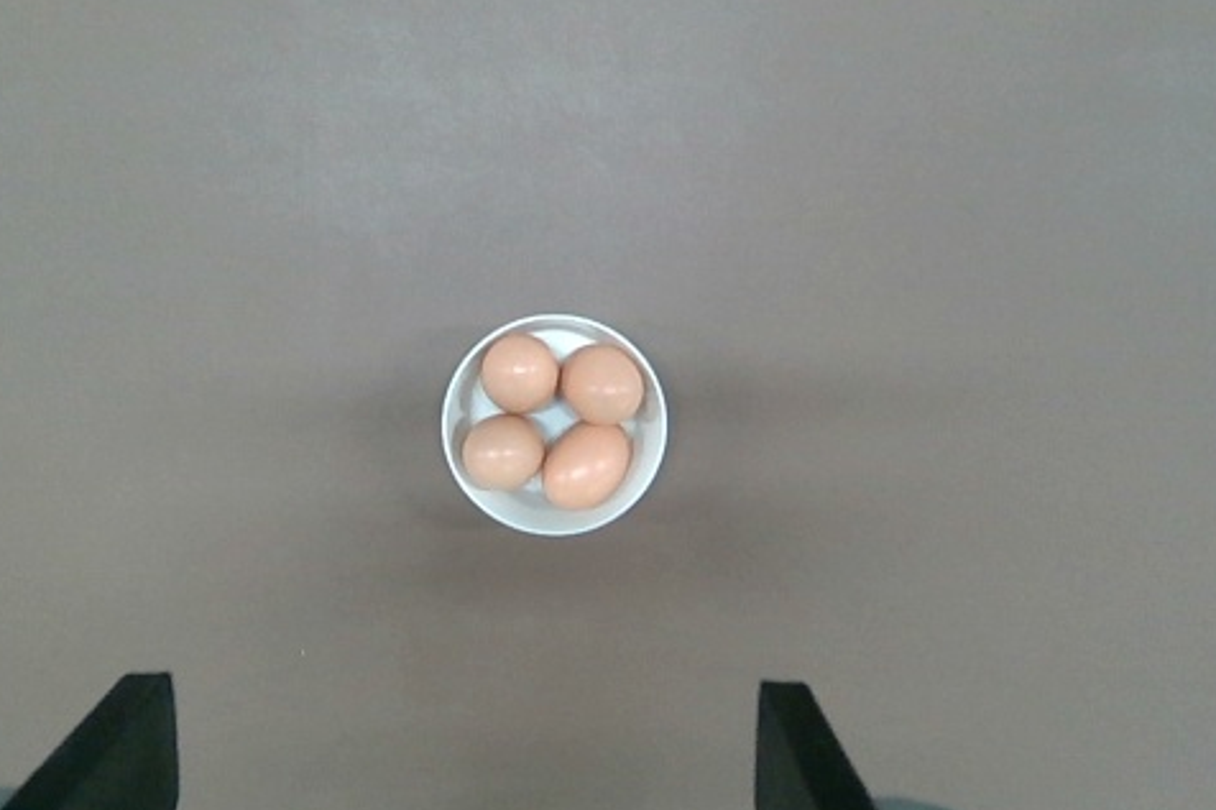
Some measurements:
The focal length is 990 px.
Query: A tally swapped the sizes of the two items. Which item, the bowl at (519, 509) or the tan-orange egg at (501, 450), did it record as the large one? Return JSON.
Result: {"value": "the tan-orange egg"}
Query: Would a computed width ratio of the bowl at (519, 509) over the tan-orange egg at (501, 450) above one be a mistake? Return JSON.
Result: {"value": "no"}
